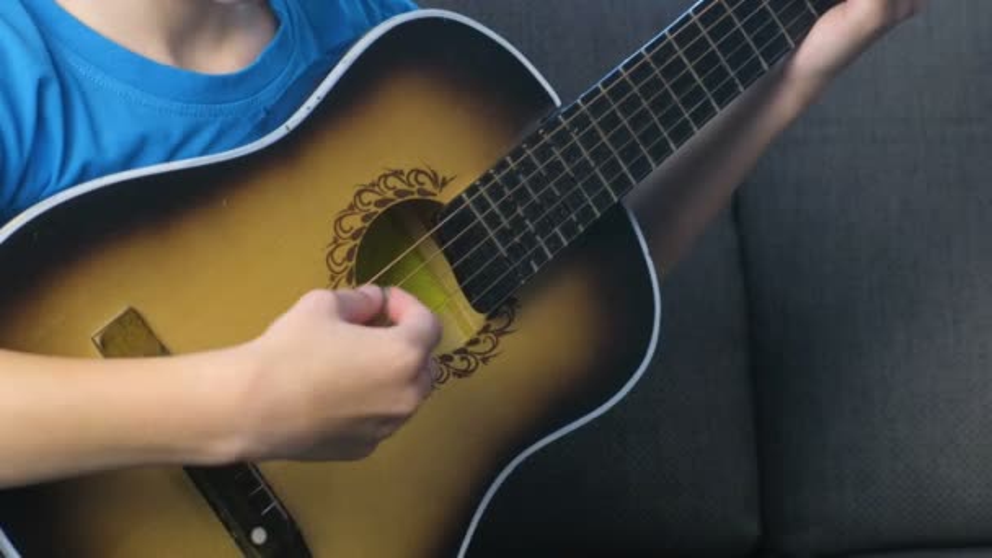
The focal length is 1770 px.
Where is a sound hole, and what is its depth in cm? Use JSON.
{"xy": [416, 266], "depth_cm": 98.2}
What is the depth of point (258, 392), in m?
0.833
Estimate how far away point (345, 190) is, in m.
0.949
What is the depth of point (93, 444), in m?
0.834
